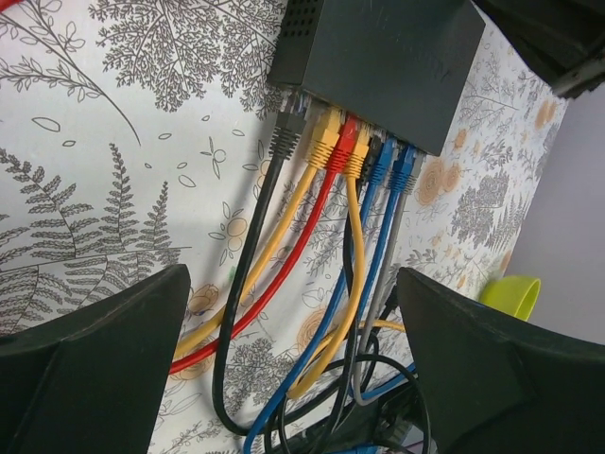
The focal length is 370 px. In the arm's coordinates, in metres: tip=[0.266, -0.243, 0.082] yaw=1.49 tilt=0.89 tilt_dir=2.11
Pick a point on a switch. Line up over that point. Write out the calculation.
Switch: at (378, 47)
Where the gripper would land: (206, 230)
Offset right in the picture ≈ 0.095 m
Offset up in the picture ≈ 0.088 m
Picture right, in the arm's axes = (cos(yaw), sin(yaw)) = (cos(1.49), sin(1.49)) = (0.081, 0.997)
Picture up, in the arm's axes = (-sin(yaw), cos(yaw)) = (-0.997, 0.081)
Move = offset right × picture right + offset up × picture up = 0.095 × (0.081, 0.997) + 0.088 × (-0.997, 0.081) = (-0.080, 0.102) m
Target = tip + move = (0.266, -0.243) + (-0.080, 0.102) = (0.186, -0.141) m
Length of the move = √((-0.080)² + 0.102²) = 0.130 m
Lined up before the move (within 0.02 m)? 0.130 ≥ 0.02, so no
